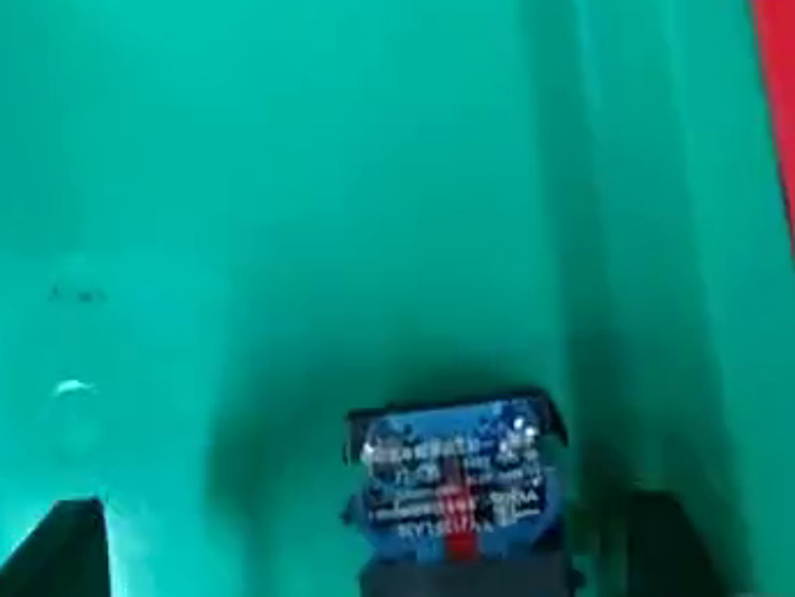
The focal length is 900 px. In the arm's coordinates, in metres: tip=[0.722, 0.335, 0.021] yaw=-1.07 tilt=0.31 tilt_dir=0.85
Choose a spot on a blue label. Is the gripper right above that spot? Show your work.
Blue label: at (457, 519)
Going straight down, the gripper lands at: (375, 503)
Gap right in the image ≈ 0.016 m
Gap up in the image ≈ -0.001 m
Image right, in the arm's axes = (cos(yaw), sin(yaw)) = (cos(-1.07), sin(-1.07)) = (0.480, -0.877)
Image up, in the arm's axes = (-sin(yaw), cos(yaw)) = (0.877, 0.480)
Move = gap right · image right + gap up · image up = 0.016 · (0.480, -0.877) + (-0.001) · (0.877, 0.480) = (0.007, -0.015) m
Goal = tip + move = (0.722, 0.335) + (0.007, -0.015) = (0.729, 0.320) m
Length of the move = √(0.007² + (-0.015)²) = 0.017 m
Lined up (within 0.02 m)? 0.017 < 0.02, so yes
